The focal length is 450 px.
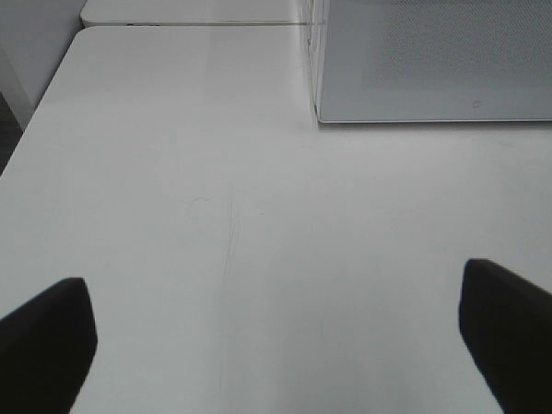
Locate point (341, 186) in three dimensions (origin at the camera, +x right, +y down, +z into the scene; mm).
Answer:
(70, -22, 484)

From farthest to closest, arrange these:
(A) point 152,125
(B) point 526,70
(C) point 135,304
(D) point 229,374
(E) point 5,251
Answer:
(A) point 152,125 > (B) point 526,70 > (E) point 5,251 > (C) point 135,304 > (D) point 229,374

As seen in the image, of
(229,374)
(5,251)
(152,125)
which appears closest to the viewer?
(229,374)

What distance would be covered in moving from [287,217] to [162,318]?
0.501 feet

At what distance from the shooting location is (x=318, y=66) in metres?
0.48

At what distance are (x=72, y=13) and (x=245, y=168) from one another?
405 millimetres

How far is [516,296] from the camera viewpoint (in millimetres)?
98

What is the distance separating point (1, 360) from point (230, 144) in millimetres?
453

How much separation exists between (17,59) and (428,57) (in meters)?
0.46

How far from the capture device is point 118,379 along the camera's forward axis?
36.0 centimetres

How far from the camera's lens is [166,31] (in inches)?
26.86

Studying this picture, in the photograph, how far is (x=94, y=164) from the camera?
508 mm

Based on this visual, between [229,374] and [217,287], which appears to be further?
[217,287]

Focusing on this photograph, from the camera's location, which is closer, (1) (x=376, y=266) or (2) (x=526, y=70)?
(1) (x=376, y=266)

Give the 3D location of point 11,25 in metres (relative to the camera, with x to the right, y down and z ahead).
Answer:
(-0.299, -0.205, 0.513)

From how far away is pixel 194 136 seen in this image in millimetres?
535

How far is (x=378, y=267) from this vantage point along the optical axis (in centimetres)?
42.1

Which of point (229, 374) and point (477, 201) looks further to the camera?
point (477, 201)

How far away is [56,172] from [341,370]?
36.1 centimetres

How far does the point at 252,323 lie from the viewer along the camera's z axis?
38.8 cm

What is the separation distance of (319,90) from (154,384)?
33.1 centimetres

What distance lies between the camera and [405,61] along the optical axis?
463 millimetres

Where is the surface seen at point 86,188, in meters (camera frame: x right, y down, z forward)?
(-0.201, -0.020, 0.485)
